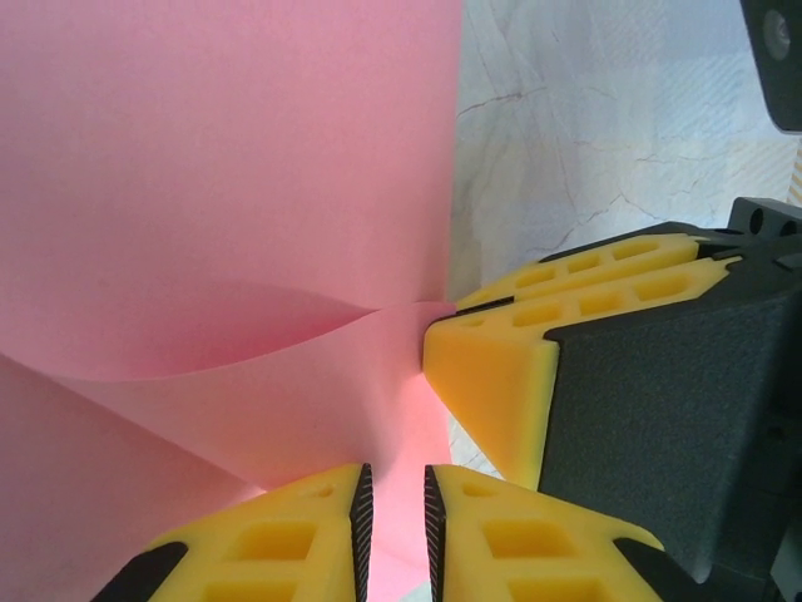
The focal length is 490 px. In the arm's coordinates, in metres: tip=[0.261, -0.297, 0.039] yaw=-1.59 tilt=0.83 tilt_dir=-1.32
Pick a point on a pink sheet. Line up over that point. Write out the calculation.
Pink sheet: pixel (227, 169)
Spot straight below the gripper: (329, 449)
Offset right in the picture ≈ -0.018 m
Offset up in the picture ≈ 0.059 m
Picture right, in the arm's axes = (cos(yaw), sin(yaw)) = (cos(-1.59), sin(-1.59)) = (-0.019, -1.000)
Picture up, in the arm's axes = (-sin(yaw), cos(yaw)) = (1.000, -0.019)
Move = offset right × picture right + offset up × picture up = -0.018 × (-0.019, -1.000) + 0.059 × (1.000, -0.019) = (0.059, 0.017) m
New position = tip + move = (0.261, -0.297) + (0.059, 0.017) = (0.320, -0.280) m
Distance to move = √(0.059² + 0.017²) = 0.061 m
Already lined up (within 0.02 m)? 0.061 ≥ 0.02, so no
